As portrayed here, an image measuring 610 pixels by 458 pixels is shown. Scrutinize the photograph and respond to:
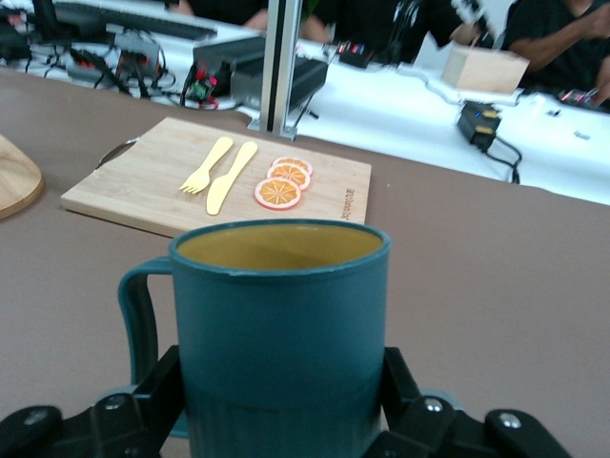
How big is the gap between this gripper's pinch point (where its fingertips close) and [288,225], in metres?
0.066

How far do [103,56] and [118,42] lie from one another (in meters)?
0.056

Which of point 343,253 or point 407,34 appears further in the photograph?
point 407,34

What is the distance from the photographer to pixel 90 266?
0.348 metres

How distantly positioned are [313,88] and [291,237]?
708 mm

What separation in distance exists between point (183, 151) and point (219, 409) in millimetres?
445

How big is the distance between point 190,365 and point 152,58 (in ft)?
2.609

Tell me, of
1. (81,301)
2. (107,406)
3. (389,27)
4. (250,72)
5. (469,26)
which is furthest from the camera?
(389,27)

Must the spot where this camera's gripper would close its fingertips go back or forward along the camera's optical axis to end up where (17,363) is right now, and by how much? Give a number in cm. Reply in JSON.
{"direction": "forward", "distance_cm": 10.5}

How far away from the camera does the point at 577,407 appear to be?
1.018 feet

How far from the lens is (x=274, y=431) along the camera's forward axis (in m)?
0.113

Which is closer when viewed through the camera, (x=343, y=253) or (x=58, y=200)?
(x=343, y=253)

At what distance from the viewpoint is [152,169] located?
18.08 inches

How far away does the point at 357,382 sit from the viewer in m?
0.120

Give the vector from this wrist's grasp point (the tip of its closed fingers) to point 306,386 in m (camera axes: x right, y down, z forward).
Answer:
(0.010, -0.016, -0.053)

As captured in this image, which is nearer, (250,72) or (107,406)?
(107,406)

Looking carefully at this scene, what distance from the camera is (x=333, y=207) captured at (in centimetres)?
45.5

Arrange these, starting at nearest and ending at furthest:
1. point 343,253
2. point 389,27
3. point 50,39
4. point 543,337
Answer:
point 343,253 < point 543,337 < point 50,39 < point 389,27

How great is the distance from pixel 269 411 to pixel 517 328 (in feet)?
1.127

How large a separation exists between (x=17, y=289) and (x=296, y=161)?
34.7cm

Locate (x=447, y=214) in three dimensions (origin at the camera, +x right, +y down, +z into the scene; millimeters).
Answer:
(195, -26, 516)

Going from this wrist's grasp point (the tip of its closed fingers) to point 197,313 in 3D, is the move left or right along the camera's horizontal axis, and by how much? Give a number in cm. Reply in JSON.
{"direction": "left", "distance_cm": 2.3}

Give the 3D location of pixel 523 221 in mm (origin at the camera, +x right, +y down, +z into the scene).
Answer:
(313, -16, 532)

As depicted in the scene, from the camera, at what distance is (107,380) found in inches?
10.62

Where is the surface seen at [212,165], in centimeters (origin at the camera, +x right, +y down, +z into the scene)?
(-12.3, -8.6, 47.3)

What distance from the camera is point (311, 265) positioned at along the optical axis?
16.4cm

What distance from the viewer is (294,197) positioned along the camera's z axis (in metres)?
0.448
